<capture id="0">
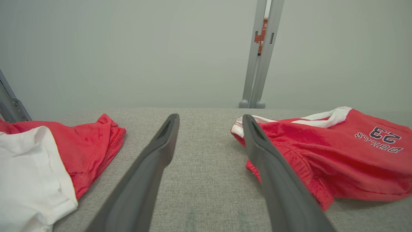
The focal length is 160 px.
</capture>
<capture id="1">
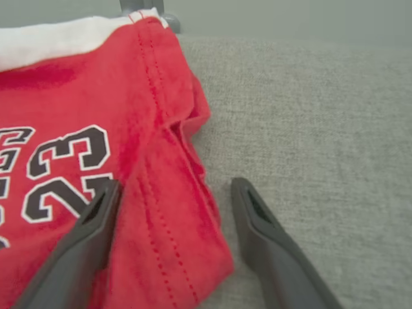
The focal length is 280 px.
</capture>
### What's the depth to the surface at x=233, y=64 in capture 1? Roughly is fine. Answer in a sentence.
Its depth is about 16 centimeters.

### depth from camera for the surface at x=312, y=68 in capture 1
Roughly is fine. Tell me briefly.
Around 16 centimeters.

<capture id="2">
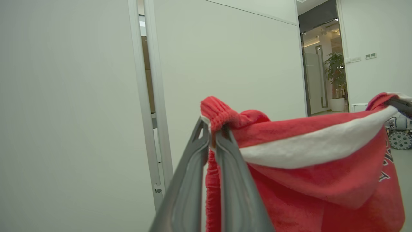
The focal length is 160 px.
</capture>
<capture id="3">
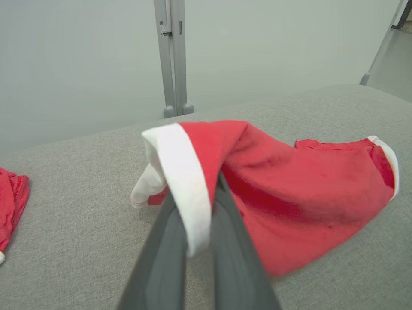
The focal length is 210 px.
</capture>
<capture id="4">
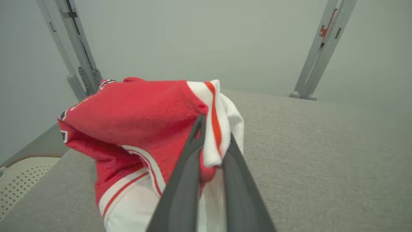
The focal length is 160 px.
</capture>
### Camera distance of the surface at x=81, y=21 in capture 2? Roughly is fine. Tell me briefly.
Maybe 49 centimeters.

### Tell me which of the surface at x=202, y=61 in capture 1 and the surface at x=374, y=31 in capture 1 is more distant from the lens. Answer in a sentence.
My answer is the surface at x=374, y=31 in capture 1.

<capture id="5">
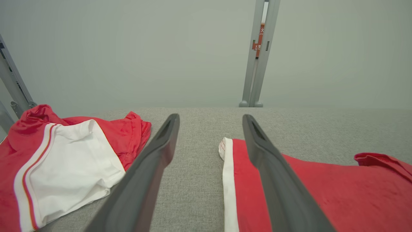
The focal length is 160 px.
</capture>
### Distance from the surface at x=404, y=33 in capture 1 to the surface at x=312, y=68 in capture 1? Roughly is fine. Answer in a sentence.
They're about 38 centimeters apart.

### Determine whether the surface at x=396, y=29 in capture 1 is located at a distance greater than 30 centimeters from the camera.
yes

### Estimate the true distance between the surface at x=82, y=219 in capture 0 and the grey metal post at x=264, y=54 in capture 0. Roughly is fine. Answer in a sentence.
It's about 61 centimeters.

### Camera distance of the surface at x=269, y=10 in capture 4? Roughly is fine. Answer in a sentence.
I'd estimate 52 centimeters.

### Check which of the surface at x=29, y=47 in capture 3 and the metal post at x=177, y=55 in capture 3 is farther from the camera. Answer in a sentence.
The metal post at x=177, y=55 in capture 3 sits farther back.

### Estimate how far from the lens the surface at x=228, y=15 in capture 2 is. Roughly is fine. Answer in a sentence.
It's about 77 centimeters away.

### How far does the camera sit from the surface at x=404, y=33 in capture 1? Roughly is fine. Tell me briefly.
Approximately 44 centimeters.

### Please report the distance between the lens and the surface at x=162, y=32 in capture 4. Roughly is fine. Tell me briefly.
Around 64 centimeters.

